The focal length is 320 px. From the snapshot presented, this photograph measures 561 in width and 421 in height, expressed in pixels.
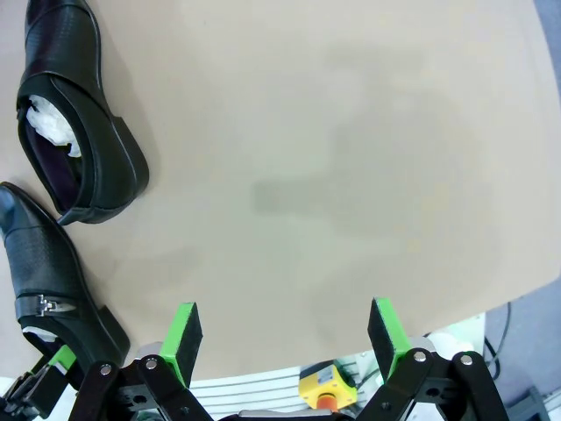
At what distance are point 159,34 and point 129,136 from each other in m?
0.097

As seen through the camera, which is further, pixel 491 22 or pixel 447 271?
pixel 447 271

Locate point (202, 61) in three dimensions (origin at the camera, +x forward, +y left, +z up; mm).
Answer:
(246, 67, 133)

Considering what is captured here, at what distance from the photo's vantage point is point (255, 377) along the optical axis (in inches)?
21.45

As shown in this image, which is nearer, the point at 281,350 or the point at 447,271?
the point at 447,271

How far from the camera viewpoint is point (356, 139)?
10.27 inches

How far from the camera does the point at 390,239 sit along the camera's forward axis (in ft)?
0.949

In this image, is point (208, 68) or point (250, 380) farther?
point (250, 380)

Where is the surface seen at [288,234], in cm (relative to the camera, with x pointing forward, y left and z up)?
(29.5, -0.7, -1.6)

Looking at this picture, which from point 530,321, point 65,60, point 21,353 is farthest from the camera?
point 530,321

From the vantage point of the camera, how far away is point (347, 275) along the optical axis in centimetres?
30.6

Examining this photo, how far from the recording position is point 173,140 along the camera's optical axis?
0.272 meters

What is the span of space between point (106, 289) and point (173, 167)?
181 mm

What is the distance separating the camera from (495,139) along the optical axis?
248 mm

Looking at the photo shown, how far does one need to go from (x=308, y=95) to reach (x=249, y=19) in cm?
8.3

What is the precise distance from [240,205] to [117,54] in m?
0.190

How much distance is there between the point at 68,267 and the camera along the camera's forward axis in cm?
30.0

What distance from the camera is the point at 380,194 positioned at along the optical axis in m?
0.276

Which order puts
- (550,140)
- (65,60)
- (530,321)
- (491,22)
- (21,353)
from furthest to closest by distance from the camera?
(530,321) → (21,353) → (550,140) → (491,22) → (65,60)

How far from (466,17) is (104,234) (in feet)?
1.385

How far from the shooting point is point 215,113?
261mm

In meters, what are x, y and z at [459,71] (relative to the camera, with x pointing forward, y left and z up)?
(0.231, -0.158, 0.129)

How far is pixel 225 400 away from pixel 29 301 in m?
0.459
